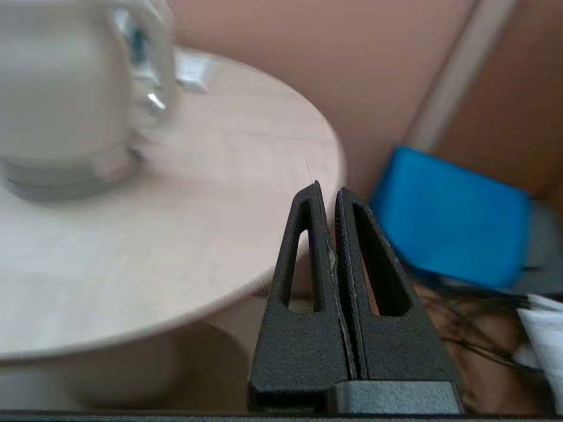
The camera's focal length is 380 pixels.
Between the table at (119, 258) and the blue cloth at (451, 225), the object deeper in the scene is the blue cloth.
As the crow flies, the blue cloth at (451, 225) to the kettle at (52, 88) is 69.2 cm.
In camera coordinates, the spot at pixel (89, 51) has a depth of 31.8 cm.
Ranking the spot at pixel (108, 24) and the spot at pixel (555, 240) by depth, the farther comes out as the spot at pixel (555, 240).
